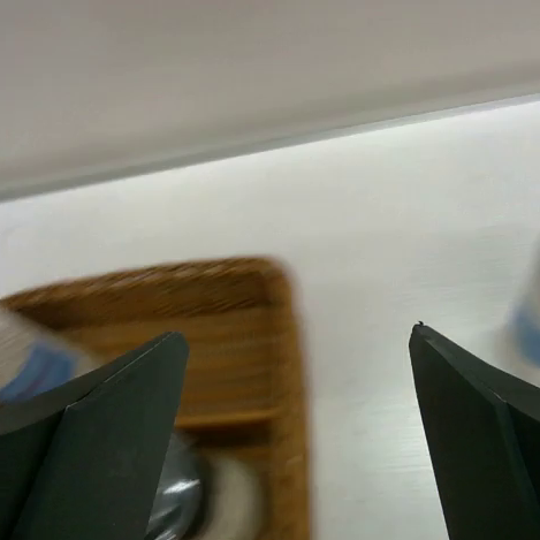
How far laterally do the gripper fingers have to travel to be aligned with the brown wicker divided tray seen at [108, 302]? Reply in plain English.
The TCP must translate sideways to align with the brown wicker divided tray, by 17 centimetres to the left.

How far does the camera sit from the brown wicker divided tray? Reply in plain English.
From the viewpoint of this photo, the brown wicker divided tray is 40 centimetres away.

